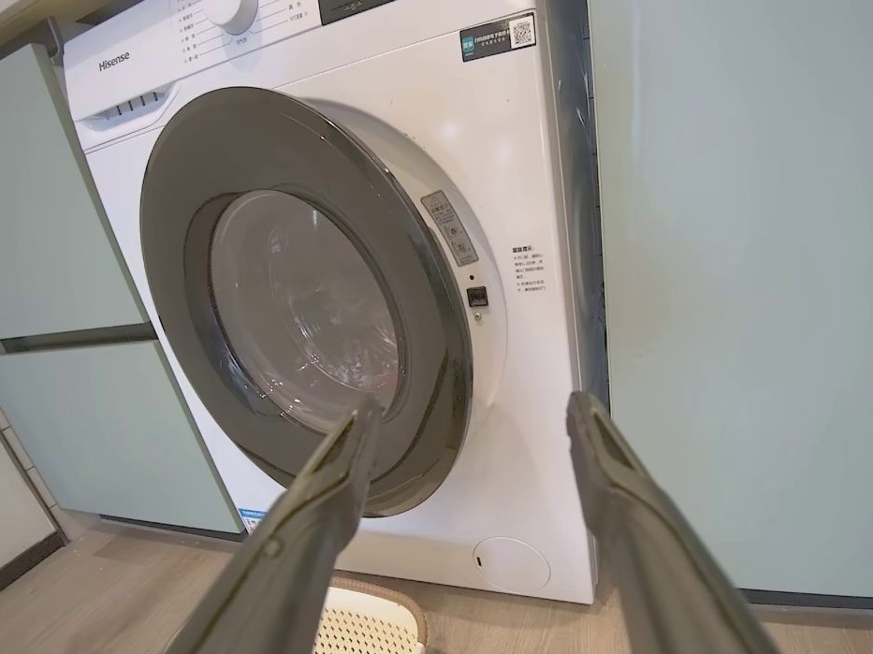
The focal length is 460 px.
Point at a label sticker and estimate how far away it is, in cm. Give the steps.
Position in the image: (505, 36)
Endpoints: (461, 46), (535, 28)
Size in the image = sqrt((535 - 461)**2 + (46 - 28)**2) = 76 px
True size ~ 6.6 cm
Distance = focal length * true size / size in the image = 460 * 6.6 / 76 = 39.9 cm
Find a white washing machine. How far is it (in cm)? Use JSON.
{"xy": [335, 140], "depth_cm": 43.3}
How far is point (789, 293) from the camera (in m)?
0.417
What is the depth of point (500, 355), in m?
0.525
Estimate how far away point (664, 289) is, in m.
0.444
